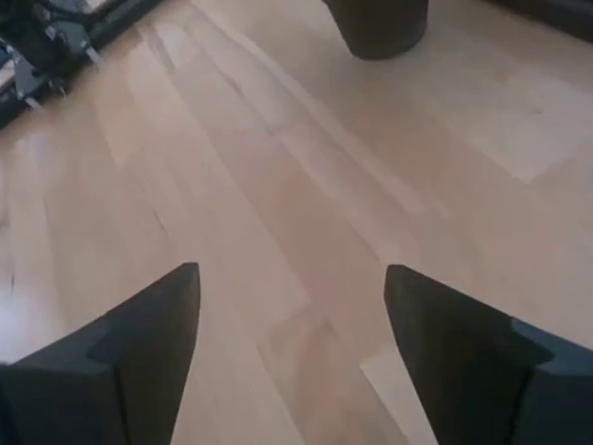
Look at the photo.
Out of the surface at 393,106 and the surface at 325,377, the one further from the camera is the surface at 393,106.
For the surface at 520,84 versus the surface at 72,345, the deeper object is the surface at 520,84.
Seen from the camera, the surface at 430,199 lies at a depth of 26.2 centimeters.
